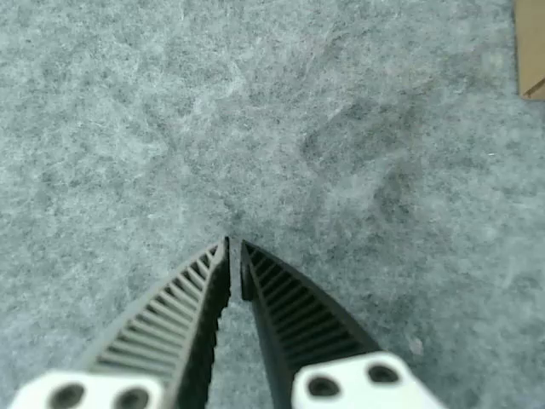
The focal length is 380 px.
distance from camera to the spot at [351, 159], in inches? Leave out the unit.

5.8

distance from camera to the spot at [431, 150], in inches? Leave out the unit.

5.9

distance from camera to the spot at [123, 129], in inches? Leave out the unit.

6.0

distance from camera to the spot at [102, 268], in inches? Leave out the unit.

5.6

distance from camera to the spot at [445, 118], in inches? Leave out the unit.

6.0

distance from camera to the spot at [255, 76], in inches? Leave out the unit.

6.1

